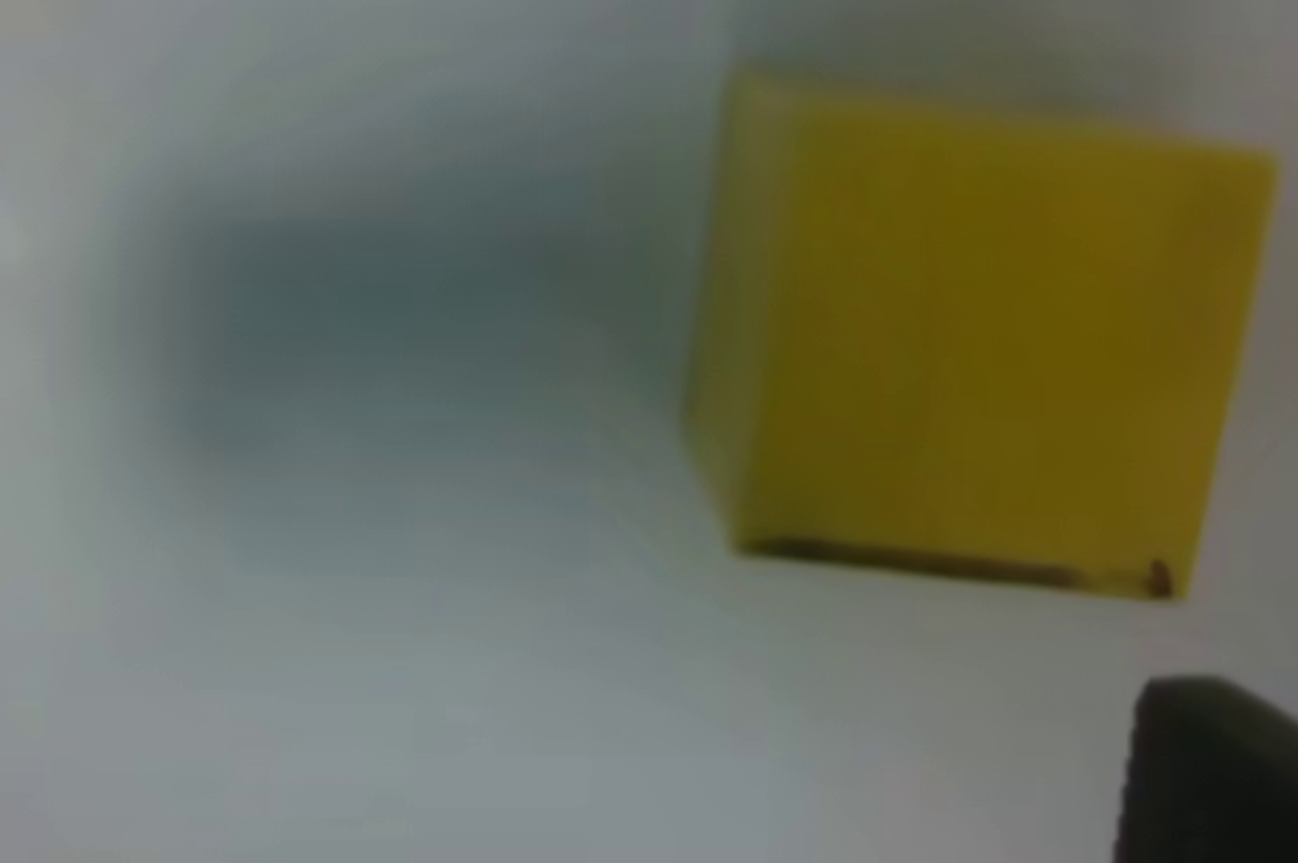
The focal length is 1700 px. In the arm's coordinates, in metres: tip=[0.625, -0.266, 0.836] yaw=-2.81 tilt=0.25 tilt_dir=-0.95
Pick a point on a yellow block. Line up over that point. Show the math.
Yellow block: pixel (971, 337)
Going straight down, the gripper lands at: (462, 527)
Error right in the image: about 0.041 m
Error up in the image: about 0.028 m
Image right, in the arm's axes = (cos(yaw), sin(yaw)) = (cos(-2.81), sin(-2.81)) = (-0.946, -0.326)
Image up, in the arm's axes = (-sin(yaw), cos(yaw)) = (0.326, -0.946)
Move = error right * image right + error up * image up = 0.041 * (-0.946, -0.326) + 0.028 * (0.326, -0.946) = (-0.030, -0.040) m
Goal = tip + move = (0.625, -0.266) + (-0.030, -0.040) = (0.595, -0.306) m
Length of the move = sqrt((-0.030)^2 + (-0.040)^2) = 0.050 m
Already lined up (within 0.02 m)? 0.050 >= 0.02, so no
